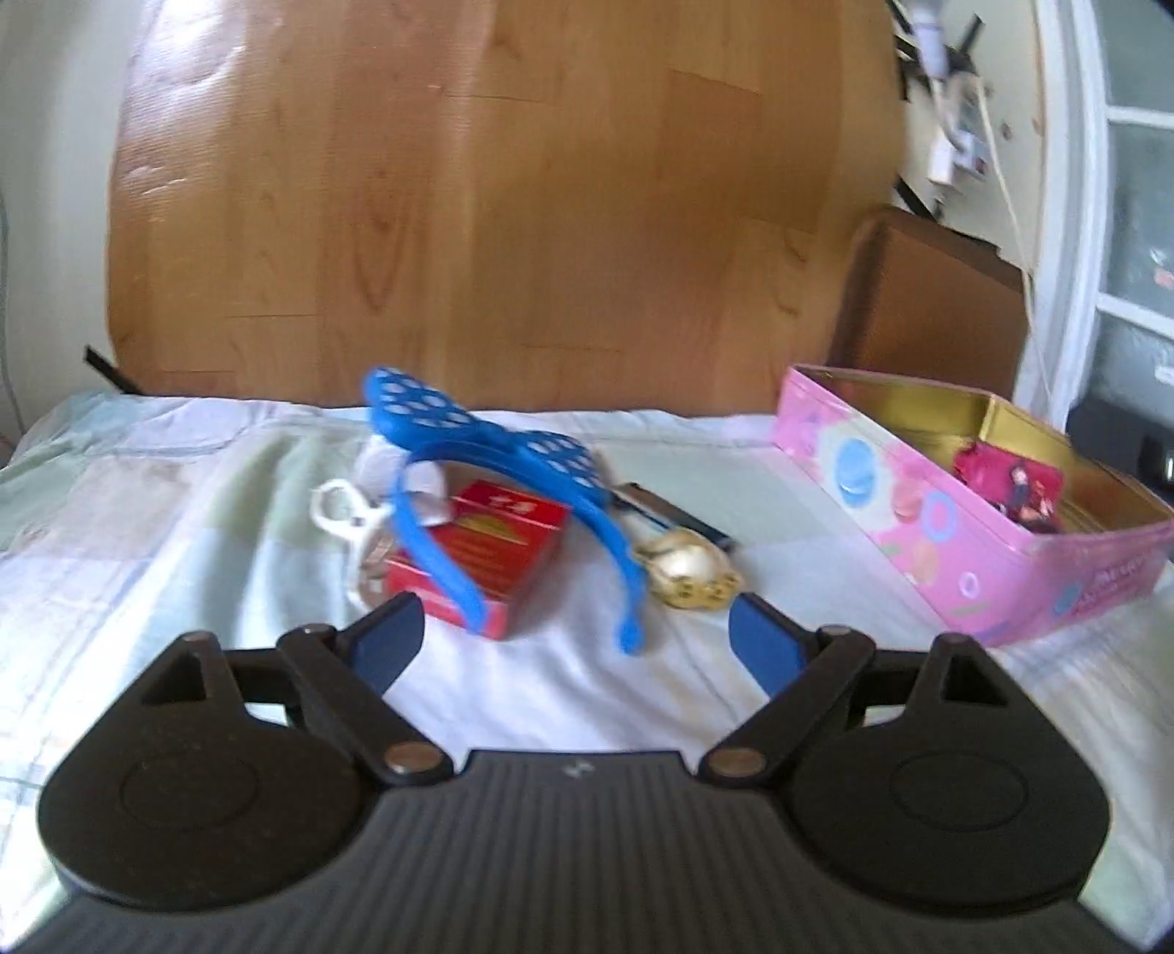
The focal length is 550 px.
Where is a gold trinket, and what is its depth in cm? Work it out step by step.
Pixel: (687, 569)
Endpoints: (650, 588), (728, 556)
Size in pixels = √((728 - 650)² + (588 - 556)²) = 84 px
Physical size ≈ 3.9 cm
Depth = focal length × physical size / size in pixels = 550 × 3.9 / 84 = 25.5 cm
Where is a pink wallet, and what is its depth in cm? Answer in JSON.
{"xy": [1010, 481], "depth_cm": 33.5}
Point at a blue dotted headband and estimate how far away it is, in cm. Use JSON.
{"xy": [507, 470], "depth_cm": 30.0}
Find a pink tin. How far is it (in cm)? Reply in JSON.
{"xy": [954, 529], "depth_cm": 24.3}
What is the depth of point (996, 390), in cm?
56.6
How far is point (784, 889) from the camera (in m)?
0.04
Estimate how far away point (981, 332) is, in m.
0.52
